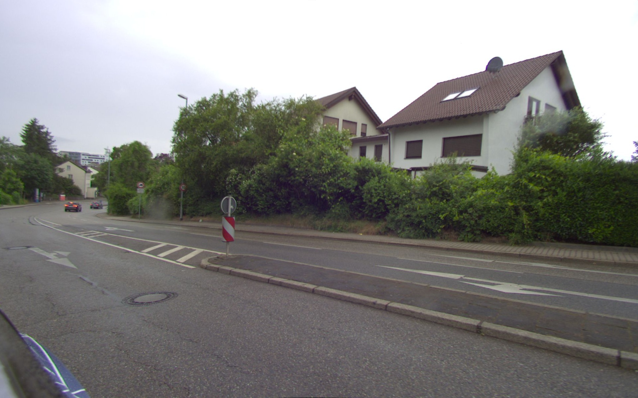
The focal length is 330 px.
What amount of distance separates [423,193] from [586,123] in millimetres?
6939

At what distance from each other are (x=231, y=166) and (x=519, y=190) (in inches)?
672

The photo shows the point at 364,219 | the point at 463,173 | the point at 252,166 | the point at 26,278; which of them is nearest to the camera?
the point at 26,278

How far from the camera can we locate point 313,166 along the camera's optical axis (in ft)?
58.4

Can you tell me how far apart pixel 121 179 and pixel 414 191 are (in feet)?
151

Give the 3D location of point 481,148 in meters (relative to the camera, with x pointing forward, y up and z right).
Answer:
(21.02, 3.04, 10.61)

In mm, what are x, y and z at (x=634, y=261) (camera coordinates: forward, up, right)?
(8813, -1642, 8509)

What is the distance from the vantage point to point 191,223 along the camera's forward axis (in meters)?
27.0

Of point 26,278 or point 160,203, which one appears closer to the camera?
point 26,278

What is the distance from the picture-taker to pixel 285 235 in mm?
16891

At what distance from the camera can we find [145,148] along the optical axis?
2004 inches

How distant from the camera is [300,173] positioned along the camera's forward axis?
60.2 feet

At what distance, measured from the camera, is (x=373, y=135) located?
118ft

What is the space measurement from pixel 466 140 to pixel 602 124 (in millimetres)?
8710

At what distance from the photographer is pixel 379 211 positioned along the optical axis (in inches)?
646

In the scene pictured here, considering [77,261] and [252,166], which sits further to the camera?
[252,166]

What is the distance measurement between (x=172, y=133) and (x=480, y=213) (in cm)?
2287

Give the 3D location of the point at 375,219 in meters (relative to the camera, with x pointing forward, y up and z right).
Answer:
(16.96, -1.07, 3.17)

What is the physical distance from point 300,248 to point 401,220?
18.1 feet

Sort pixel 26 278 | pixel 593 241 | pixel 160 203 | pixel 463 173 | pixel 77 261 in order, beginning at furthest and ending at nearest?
pixel 160 203 > pixel 463 173 > pixel 593 241 > pixel 77 261 > pixel 26 278

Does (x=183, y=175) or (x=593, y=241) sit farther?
(x=183, y=175)

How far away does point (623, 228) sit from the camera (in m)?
10.1

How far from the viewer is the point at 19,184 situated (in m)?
70.0
